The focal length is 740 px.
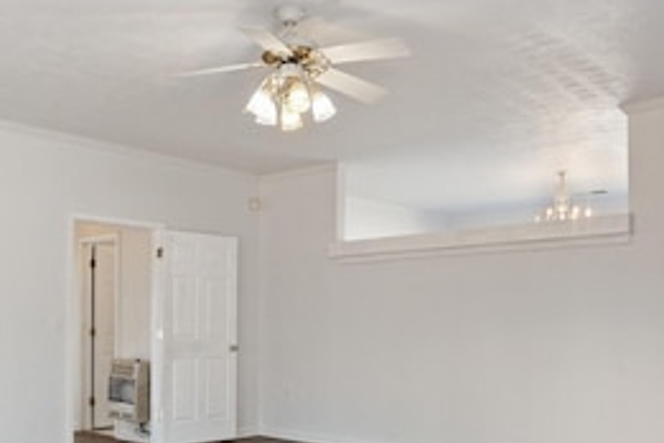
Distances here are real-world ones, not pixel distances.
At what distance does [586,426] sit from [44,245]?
15.4ft

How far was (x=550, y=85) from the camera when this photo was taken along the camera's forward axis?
5560 millimetres

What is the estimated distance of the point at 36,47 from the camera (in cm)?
438

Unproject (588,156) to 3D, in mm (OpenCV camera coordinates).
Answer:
(2531, -583, 7997)

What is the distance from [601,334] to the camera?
600 centimetres

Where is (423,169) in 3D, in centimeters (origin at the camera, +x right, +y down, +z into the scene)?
(95, -51, 847)

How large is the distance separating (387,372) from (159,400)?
7.41 feet

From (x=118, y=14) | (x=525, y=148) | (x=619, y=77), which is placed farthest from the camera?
(x=525, y=148)

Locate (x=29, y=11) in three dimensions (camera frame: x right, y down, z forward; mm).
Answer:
(-1610, -1086, 3914)

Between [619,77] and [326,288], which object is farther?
[326,288]

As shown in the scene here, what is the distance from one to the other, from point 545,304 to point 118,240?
4794mm

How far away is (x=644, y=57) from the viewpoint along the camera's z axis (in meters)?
5.02

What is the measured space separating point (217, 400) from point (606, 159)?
186 inches

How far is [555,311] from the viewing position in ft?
20.5

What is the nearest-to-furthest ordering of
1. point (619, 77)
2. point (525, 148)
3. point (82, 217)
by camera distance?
point (619, 77) < point (82, 217) < point (525, 148)

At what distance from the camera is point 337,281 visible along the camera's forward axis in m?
7.66

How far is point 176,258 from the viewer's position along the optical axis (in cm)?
720

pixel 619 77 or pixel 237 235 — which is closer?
pixel 619 77

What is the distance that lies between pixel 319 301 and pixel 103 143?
272 cm

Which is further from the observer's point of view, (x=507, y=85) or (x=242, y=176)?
(x=242, y=176)

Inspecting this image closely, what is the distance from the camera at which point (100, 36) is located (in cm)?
427

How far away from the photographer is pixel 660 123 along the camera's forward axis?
5.91 meters

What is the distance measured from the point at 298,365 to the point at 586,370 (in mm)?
3002
